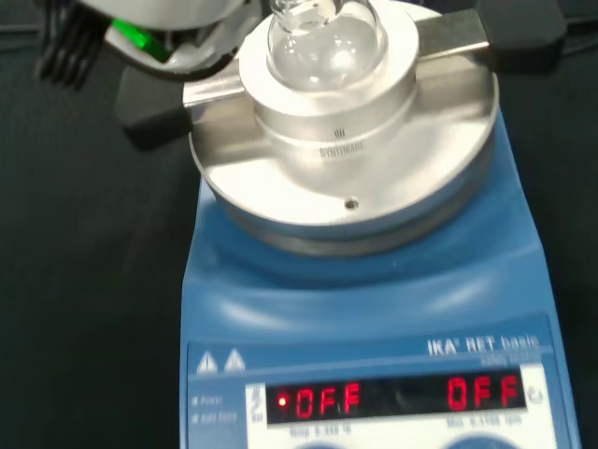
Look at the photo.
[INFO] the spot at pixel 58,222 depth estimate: 14.6 in
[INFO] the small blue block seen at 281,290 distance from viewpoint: No small blue block in view
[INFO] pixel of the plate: 345,179
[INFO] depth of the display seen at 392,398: 9.8 in
